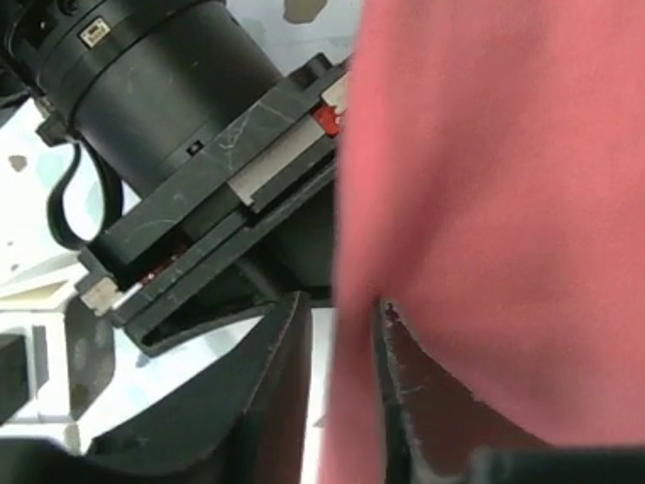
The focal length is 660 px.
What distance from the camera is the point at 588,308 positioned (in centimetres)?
18.2

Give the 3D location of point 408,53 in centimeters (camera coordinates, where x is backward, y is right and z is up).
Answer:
(-16.3, 2.2, 4.8)

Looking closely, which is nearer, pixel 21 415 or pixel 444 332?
pixel 444 332

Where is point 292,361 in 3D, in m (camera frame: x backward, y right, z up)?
(-0.109, -0.005, -0.019)

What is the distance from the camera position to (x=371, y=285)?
0.549ft

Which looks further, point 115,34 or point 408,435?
point 115,34

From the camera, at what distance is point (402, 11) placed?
0.160m

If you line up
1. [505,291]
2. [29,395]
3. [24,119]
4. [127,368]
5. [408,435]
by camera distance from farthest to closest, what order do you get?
[24,119]
[127,368]
[29,395]
[505,291]
[408,435]

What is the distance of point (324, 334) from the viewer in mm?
252

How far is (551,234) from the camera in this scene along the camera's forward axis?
18.1 centimetres

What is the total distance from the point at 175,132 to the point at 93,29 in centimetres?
3.3

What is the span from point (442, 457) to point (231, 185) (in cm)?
11.2

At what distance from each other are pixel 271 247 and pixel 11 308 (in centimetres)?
7.9

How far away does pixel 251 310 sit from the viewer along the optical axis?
18.4 cm

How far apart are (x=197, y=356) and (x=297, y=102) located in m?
0.150

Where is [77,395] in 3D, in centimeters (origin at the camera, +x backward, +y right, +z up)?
(-21.1, -7.5, -4.7)

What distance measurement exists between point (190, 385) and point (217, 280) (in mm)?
91

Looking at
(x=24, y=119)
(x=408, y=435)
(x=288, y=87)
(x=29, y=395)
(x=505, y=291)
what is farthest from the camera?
(x=24, y=119)

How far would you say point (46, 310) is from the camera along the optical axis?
0.651 feet

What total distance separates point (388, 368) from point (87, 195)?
9.32 inches

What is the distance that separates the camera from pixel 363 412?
6.10 inches

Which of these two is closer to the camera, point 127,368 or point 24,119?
point 127,368

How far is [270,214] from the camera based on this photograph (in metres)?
0.171
